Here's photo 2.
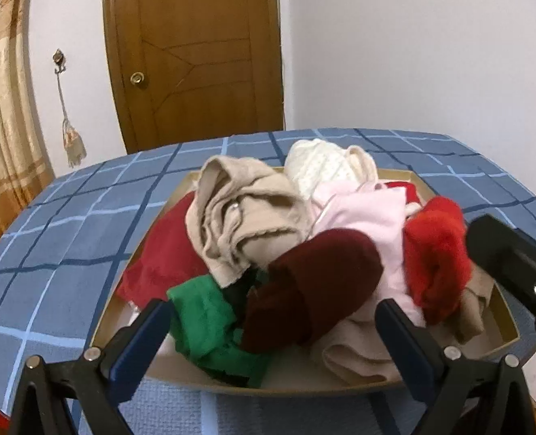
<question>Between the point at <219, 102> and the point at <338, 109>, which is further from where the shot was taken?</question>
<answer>the point at <219, 102></answer>
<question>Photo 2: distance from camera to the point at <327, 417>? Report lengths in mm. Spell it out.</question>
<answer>one hundred seven millimetres</answer>
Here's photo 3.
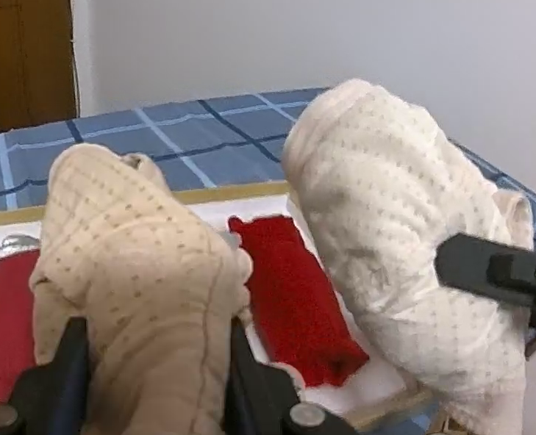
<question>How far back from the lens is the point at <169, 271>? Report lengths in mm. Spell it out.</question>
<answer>one hundred seventeen millimetres</answer>
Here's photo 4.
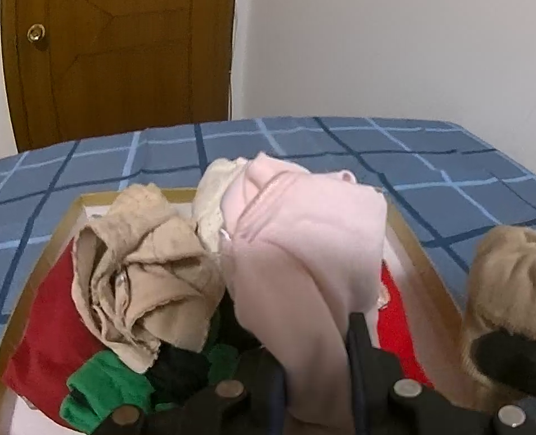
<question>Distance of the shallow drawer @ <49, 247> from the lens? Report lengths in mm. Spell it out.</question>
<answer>two hundred fifty millimetres</answer>
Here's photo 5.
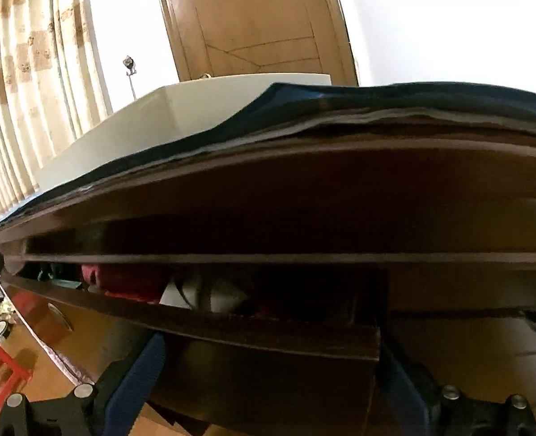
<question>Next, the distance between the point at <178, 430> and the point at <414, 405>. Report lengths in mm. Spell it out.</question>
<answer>eight hundred forty millimetres</answer>
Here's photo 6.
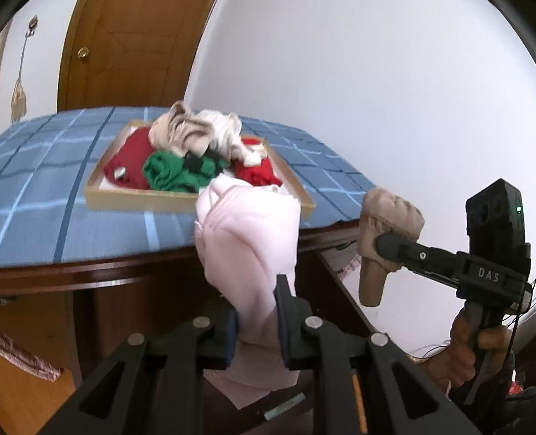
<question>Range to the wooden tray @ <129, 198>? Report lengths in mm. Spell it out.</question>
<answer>two hundred four millimetres</answer>
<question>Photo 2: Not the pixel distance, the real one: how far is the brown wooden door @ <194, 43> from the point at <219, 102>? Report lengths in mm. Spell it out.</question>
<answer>three hundred seventy-five millimetres</answer>
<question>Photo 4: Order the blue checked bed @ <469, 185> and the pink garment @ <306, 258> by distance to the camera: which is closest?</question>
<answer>the pink garment</answer>
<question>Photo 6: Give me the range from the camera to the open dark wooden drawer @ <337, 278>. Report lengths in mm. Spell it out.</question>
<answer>three hundred sixty-six millimetres</answer>
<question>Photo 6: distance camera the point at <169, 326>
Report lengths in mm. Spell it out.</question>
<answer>two hundred seventy millimetres</answer>
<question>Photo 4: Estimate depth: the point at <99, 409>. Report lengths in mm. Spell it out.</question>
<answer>one hundred twenty-five millimetres</answer>
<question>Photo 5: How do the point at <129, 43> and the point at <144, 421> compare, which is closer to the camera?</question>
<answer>the point at <144, 421></answer>
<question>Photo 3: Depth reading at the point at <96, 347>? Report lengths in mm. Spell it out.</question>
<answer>one hundred three millimetres</answer>
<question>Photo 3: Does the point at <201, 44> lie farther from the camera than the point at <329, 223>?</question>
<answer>yes</answer>
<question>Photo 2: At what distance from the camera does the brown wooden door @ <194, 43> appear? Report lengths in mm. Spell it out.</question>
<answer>nine hundred ninety-seven millimetres</answer>
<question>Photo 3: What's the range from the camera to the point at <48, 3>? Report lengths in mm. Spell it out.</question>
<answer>one thousand three hundred nineteen millimetres</answer>
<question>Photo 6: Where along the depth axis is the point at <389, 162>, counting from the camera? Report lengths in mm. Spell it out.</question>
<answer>seven hundred fifteen millimetres</answer>
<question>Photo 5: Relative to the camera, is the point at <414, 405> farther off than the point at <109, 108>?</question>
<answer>no</answer>
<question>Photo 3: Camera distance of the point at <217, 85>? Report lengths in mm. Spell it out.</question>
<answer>one thousand one hundred seventy-three millimetres</answer>
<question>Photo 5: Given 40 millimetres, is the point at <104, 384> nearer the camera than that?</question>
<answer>no</answer>
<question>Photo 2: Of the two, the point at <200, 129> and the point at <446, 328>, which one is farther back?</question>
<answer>the point at <200, 129></answer>
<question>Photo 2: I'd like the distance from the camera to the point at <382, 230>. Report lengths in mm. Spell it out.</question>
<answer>one hundred forty millimetres</answer>
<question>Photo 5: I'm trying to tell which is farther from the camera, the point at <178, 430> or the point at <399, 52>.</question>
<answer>the point at <399, 52></answer>
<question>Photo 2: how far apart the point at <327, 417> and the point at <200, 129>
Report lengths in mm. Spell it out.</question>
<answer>one thousand three hundred eighty-five millimetres</answer>
